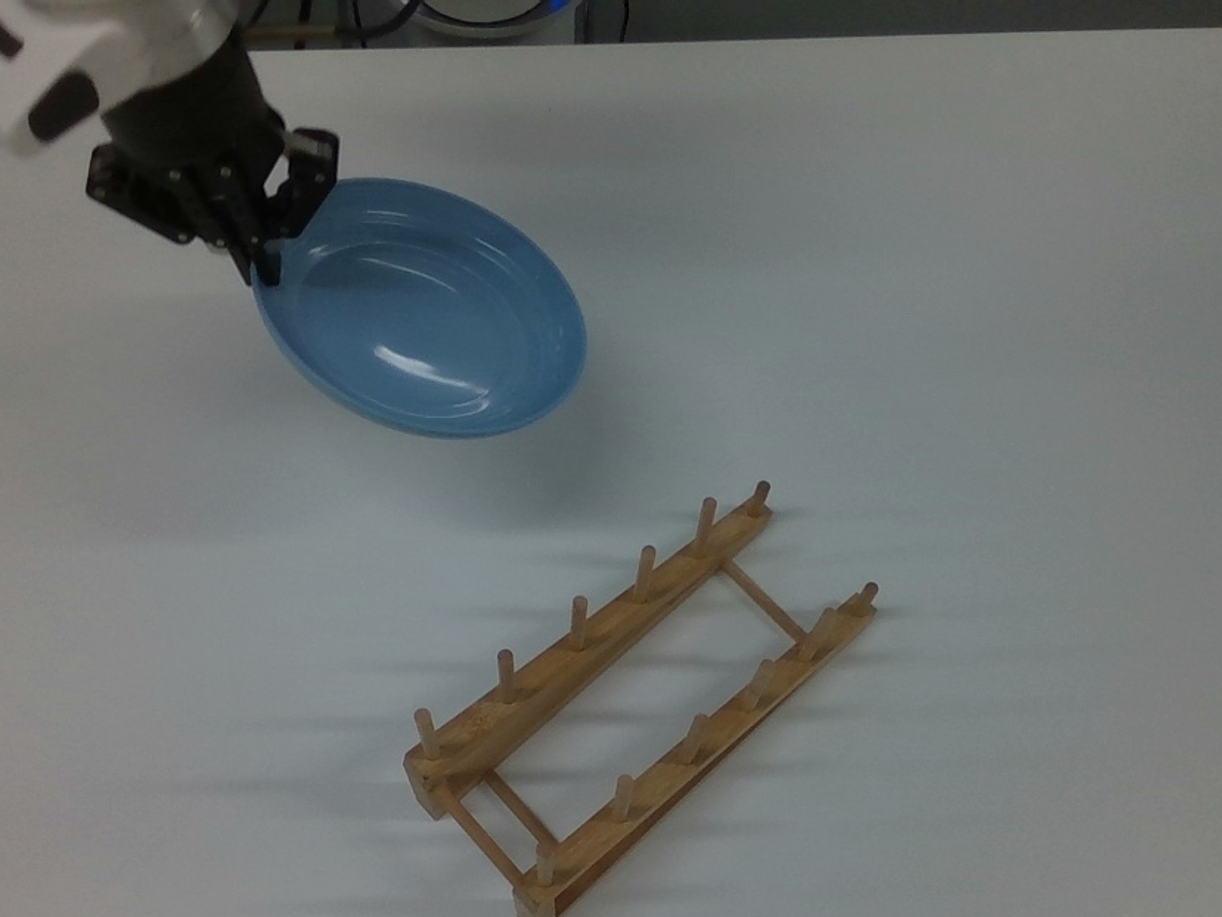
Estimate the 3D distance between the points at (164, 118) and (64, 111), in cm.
5.3
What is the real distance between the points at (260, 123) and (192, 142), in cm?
4.0
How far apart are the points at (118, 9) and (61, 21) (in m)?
0.025
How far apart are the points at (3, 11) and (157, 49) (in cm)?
6.2
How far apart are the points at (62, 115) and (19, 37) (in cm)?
3.3
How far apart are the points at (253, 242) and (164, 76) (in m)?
0.150
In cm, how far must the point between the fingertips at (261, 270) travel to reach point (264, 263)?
2.4
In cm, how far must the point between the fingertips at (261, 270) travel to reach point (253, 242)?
4.3
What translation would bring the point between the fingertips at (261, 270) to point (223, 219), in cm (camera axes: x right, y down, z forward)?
-1.0, -1.9, -4.3
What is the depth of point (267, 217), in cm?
69.5
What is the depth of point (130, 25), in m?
0.531
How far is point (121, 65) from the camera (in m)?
0.541
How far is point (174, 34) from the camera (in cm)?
54.5
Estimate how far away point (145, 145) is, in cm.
60.1
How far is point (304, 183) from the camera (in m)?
0.664
